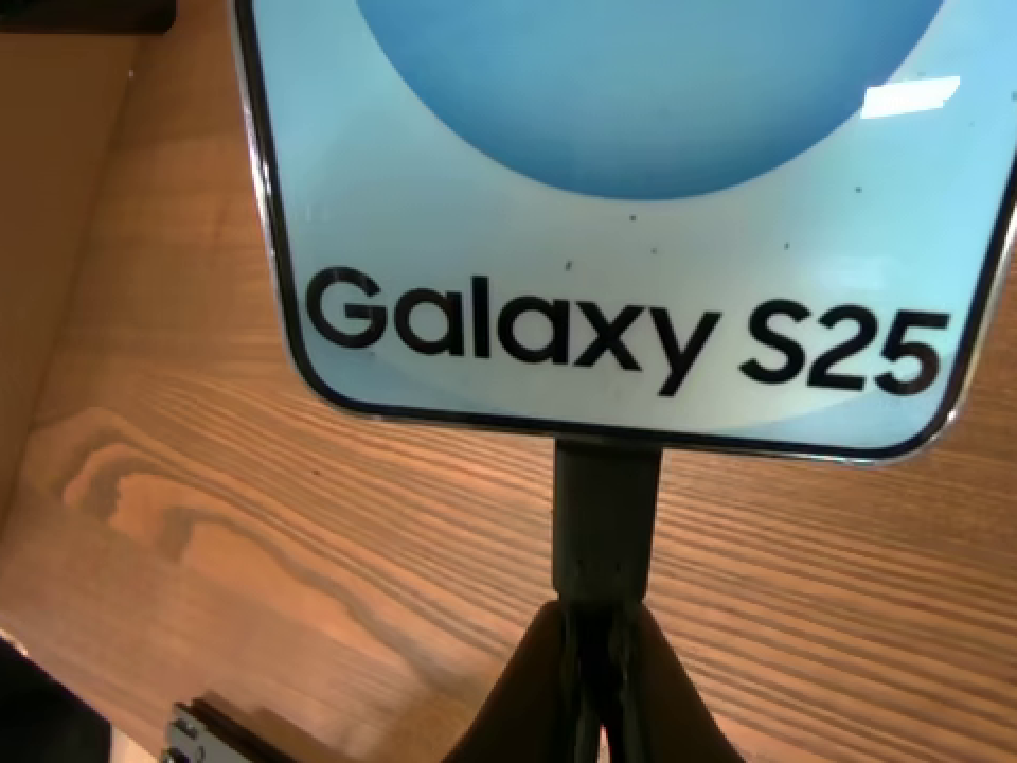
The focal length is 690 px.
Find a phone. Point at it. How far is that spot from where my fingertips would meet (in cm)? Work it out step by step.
Where the fingertips would meet: pixel (595, 632), depth ≈ 9.5 cm
Phone: pixel (638, 213), depth ≈ 6.2 cm
Forward = object depth - fingertip depth = 6.2 - 9.5 = -3.3 cm
Right of the fingertips ≈ 0.4 cm
Down from the fingertips ≈ -5.0 cm
Total distance = √(forward² + right² + down²) = √((-3.3)² + 0.4² + (-5.0)²) = 6.0 cm
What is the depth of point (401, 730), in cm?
40.8
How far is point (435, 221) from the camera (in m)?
0.07
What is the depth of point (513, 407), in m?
0.07
